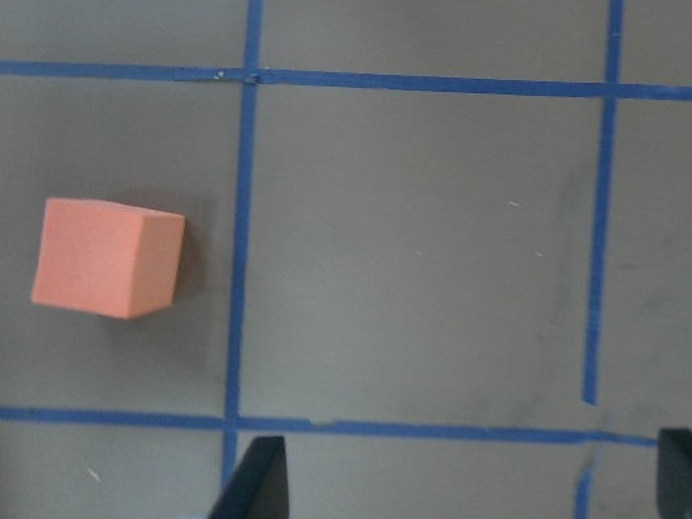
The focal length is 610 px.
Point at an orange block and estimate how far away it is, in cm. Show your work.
Pixel: (109, 254)
Opposite edges: (99, 313), (117, 204)
Size in pixels = sqrt((117 - 99)^2 + (313 - 204)^2) = 110 px
Real size: about 6.4 cm
Depth = focal length * real size / size in pixels = 610 * 6.4 / 110 = 35.5 cm
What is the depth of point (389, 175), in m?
0.41
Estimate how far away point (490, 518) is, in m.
0.42
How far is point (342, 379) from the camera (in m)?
0.41
